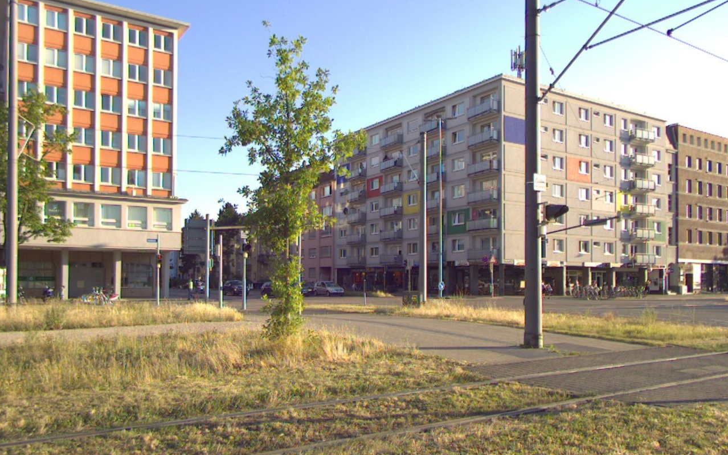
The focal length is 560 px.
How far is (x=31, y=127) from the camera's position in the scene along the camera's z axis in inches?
1624

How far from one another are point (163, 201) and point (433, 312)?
32990mm

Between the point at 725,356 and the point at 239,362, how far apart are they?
9111 mm

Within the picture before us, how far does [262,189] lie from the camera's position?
1018 centimetres

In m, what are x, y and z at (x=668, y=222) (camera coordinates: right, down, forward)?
(38.15, -0.45, 75.17)

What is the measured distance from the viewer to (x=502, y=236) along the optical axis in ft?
186

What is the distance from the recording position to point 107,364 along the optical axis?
8.18 meters

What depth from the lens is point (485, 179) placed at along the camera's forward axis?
5932 centimetres

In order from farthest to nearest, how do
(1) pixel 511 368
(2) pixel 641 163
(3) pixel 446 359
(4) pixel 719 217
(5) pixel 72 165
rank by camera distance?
1. (4) pixel 719 217
2. (2) pixel 641 163
3. (5) pixel 72 165
4. (3) pixel 446 359
5. (1) pixel 511 368

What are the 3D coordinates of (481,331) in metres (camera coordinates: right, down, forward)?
(2.82, 2.44, 13.83)

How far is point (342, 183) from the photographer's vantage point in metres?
79.8

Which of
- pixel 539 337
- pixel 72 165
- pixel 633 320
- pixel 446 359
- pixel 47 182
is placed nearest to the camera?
pixel 446 359

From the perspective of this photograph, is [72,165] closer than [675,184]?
Yes

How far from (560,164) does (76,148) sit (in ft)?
157

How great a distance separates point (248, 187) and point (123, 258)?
45.0m

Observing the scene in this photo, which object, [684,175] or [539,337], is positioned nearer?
[539,337]

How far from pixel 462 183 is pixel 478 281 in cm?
1047

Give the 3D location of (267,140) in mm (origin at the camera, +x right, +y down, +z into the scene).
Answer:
(-1804, -1553, 10400)

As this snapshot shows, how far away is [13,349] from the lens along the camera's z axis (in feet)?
31.9

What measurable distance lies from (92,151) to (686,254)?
72.0 metres

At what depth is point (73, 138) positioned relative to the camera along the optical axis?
42.6 metres

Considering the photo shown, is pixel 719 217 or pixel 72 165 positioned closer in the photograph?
pixel 72 165

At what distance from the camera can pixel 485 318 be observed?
17.5 m
